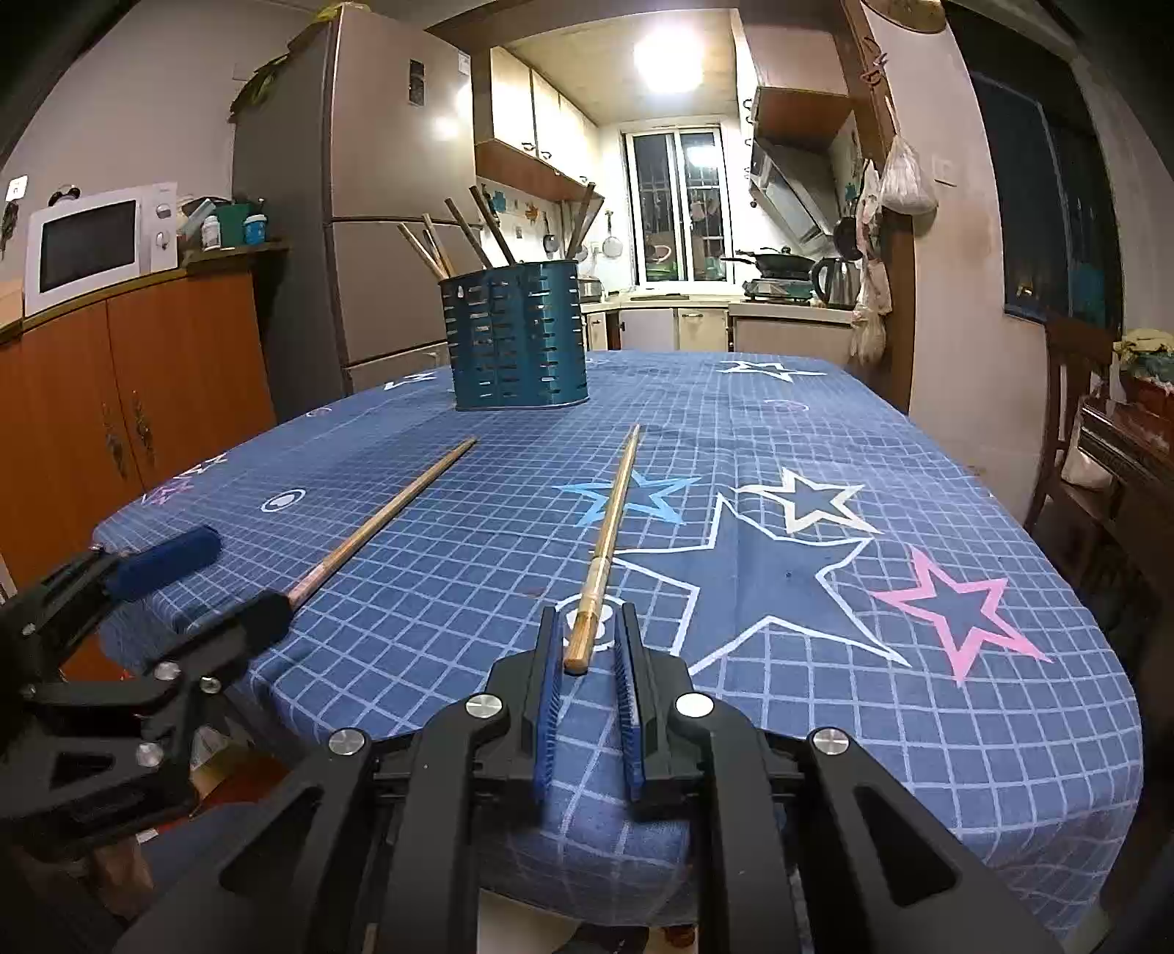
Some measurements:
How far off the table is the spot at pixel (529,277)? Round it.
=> Its height is 12 centimeters.
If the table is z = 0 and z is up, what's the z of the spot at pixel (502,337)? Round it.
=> It's 7 centimeters up.
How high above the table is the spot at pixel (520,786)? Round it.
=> It's 3 centimeters up.
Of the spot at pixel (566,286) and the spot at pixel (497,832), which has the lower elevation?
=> The spot at pixel (497,832) is lower.
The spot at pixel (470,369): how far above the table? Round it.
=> It's 4 centimeters up.
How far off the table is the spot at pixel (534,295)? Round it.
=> It's 11 centimeters up.
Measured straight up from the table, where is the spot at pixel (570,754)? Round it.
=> It's 0 centimeters up.
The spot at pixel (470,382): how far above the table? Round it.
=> It's 3 centimeters up.
